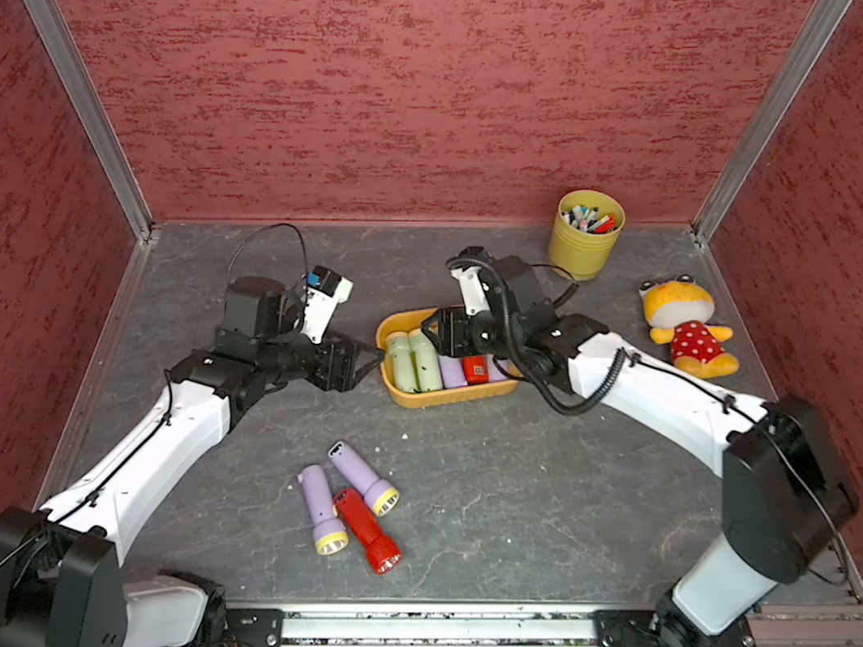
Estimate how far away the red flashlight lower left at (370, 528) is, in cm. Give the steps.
Opposite edges: (347, 489), (393, 567)
Actual span ≈ 12.1 cm
Span in the image = sqrt((393 - 347)^2 + (567 - 489)^2) = 91 px
Focal length ≈ 590 px
Distance = focal length * actual span / span in the image = 590 * 12.1 / 91 = 78.5 cm
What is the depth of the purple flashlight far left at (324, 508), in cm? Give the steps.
Opposite edges: (313, 463), (334, 554)
Actual span ≈ 12.8 cm
Span in the image = sqrt((334 - 313)^2 + (554 - 463)^2) = 93 px
Distance = focal length * actual span / span in the image = 590 * 12.8 / 93 = 81.2 cm
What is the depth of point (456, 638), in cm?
76.8
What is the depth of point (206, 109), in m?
1.052
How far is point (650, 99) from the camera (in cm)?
103.2
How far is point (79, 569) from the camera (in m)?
0.405
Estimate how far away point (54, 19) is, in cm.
90.6
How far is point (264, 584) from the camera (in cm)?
80.1
